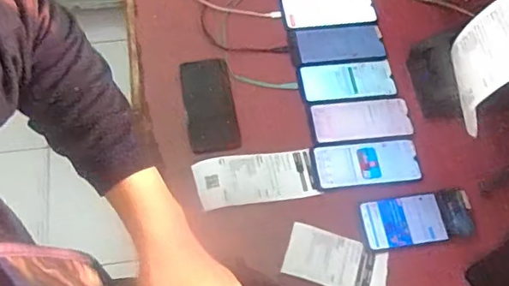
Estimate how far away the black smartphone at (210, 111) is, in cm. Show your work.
Edges: (201, 60), (217, 151)
Real size parallel to the image plane ≈ 14.8 cm
Size in pixels = √((217 - 201)² + (151 - 60)²) = 92 px
Focal length ≈ 540 px
Distance = focal length · real size / size in pixels = 540 · 14.8 / 92 = 86.9 cm
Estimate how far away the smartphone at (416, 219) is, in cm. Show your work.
Edges: (363, 228), (470, 211)
Real size parallel to the image plane ≈ 15.7 cm
Size in pixels = √((470 - 363)² + (228 - 211)²) = 108 px
Distance = focal length · real size / size in pixels = 540 · 15.7 / 108 = 78.5 cm
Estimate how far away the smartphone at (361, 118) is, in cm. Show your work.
Edges: (313, 124), (408, 116)
Real size parallel to the image plane ≈ 15.2 cm
Size in pixels = √((408 - 313)² + (124 - 116)²) = 95 px
Distance = focal length · real size / size in pixels = 540 · 15.2 / 95 = 86.4 cm
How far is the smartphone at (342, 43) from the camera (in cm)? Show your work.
Edges: (289, 49), (381, 39)
Real size parallel to the image plane ≈ 15.9 cm
Size in pixels = √((381 - 289)² + (49 - 39)²) = 93 px
Distance = focal length · real size / size in pixels = 540 · 15.9 / 93 = 92.3 cm
